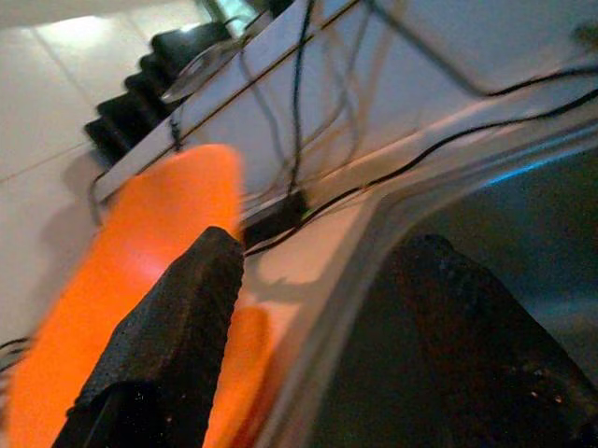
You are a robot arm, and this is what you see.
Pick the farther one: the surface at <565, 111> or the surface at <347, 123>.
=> The surface at <347, 123> lies farther out.
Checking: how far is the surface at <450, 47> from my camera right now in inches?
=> 14.2 inches or so.
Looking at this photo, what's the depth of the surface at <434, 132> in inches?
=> 16.5 inches.
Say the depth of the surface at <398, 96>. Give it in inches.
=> Close to 16.2 inches.
